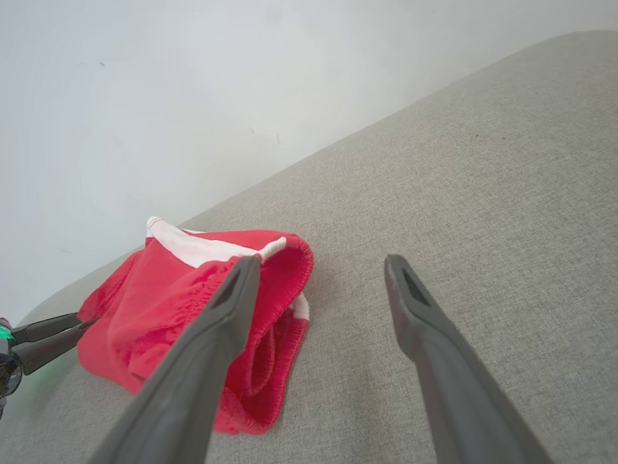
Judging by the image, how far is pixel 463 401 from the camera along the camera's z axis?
0.058 metres

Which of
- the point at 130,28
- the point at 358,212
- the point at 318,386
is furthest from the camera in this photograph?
the point at 130,28

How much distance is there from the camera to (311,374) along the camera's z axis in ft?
0.569

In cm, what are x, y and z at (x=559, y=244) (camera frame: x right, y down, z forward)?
(13.0, 0.6, 15.2)

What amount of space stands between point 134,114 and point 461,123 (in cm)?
51.8

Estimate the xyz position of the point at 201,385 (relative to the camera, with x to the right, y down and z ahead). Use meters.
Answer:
(-0.023, 0.032, 0.066)

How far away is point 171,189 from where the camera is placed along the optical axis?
0.632m

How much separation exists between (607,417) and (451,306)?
0.245 feet

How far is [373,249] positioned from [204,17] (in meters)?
0.458

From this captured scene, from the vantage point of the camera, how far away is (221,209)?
421mm

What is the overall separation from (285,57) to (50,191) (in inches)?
20.27

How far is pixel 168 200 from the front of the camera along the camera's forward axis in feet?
2.119

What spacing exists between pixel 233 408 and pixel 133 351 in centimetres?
6.1

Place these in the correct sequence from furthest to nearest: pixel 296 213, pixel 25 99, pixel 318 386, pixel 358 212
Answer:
1. pixel 25 99
2. pixel 296 213
3. pixel 358 212
4. pixel 318 386

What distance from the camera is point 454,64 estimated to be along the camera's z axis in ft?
1.637

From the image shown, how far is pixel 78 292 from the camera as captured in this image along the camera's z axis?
46.2 cm

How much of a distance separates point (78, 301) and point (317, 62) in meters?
0.482

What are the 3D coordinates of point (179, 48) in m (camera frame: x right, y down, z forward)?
(-0.191, -0.273, 0.504)

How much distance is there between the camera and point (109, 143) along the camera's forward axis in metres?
0.586

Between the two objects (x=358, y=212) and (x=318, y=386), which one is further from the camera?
(x=358, y=212)

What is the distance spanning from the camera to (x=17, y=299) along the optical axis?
80.1 centimetres

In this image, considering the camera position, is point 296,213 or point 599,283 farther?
point 296,213

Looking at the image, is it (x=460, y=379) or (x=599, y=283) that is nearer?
(x=460, y=379)
